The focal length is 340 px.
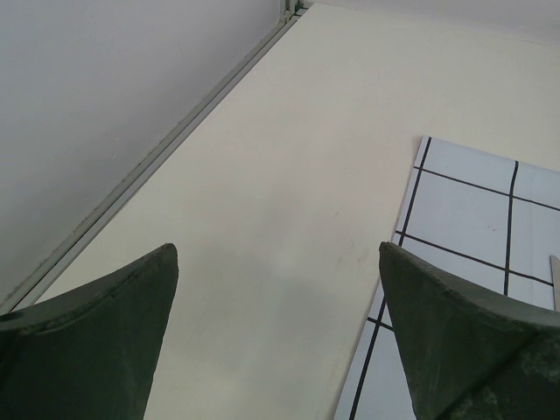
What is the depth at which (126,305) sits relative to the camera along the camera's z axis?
100mm

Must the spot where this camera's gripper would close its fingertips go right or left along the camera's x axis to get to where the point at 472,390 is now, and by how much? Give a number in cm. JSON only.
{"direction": "right", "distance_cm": 4.6}

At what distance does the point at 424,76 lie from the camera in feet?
1.420

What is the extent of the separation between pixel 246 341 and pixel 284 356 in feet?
0.095

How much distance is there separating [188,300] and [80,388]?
0.184 m

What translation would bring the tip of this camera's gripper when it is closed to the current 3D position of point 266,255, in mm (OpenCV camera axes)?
(-11, 19, 131)

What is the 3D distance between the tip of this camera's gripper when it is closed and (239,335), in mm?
120

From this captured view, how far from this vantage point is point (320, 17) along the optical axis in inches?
20.95

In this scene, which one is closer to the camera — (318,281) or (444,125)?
(318,281)

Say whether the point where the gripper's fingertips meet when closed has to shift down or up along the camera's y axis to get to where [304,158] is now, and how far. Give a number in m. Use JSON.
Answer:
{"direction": "up", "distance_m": 0.071}

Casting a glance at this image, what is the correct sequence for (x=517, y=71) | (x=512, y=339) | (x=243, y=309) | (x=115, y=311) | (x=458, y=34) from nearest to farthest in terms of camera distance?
(x=512, y=339) → (x=115, y=311) → (x=243, y=309) → (x=517, y=71) → (x=458, y=34)

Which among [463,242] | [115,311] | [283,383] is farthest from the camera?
[463,242]

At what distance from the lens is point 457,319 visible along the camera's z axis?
8.5cm

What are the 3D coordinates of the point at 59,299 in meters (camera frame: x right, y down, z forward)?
(-0.058, 0.023, 0.088)

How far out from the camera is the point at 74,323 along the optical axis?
0.076m

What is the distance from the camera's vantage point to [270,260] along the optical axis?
0.912 feet

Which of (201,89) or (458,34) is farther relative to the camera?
(458,34)

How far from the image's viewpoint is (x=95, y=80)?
0.304 m

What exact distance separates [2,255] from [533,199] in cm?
46.8

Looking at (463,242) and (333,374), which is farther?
(463,242)

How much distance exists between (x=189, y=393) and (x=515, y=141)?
1.282ft

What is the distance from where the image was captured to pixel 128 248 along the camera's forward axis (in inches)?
11.27

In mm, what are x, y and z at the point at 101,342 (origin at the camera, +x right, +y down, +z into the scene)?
(-47, 34, 87)

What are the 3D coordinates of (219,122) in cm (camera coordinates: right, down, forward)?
(-7.1, -9.8, 38.1)

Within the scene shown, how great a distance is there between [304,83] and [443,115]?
0.554 feet

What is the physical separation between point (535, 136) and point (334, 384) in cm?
33.9

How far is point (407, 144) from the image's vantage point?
14.07 inches
